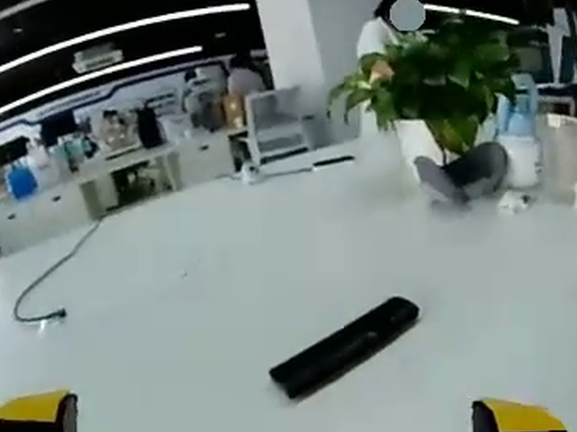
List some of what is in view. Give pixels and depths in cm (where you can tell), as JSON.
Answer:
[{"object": "potted green plant", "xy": [441, 90], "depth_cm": 55.5}, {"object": "slim black remote control", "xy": [344, 347], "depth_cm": 29.0}, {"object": "black cable", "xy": [38, 279]}, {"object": "white table", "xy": [230, 278], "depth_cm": 47.5}]

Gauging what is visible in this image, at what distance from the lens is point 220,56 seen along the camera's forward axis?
4661 millimetres

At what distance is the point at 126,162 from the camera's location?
2.734 m

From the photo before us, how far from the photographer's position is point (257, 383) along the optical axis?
284mm

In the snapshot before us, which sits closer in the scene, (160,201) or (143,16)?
(160,201)

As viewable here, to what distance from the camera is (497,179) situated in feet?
1.748

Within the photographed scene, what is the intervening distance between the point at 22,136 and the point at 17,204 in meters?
2.335

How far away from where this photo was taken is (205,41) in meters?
4.625

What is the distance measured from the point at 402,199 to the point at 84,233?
0.794 metres

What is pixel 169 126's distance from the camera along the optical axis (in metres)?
3.183

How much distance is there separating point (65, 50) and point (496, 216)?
534.0 cm

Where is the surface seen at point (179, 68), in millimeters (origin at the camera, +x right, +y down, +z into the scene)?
(-1484, -2026, 4488)

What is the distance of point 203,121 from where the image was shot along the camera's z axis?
3.320 m

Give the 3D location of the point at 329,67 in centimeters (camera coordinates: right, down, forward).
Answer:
(35.6, -128.2, 290.3)

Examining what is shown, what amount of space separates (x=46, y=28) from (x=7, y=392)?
437.6cm

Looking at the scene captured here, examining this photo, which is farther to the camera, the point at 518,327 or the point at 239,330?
the point at 239,330

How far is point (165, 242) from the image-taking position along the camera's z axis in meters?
0.662
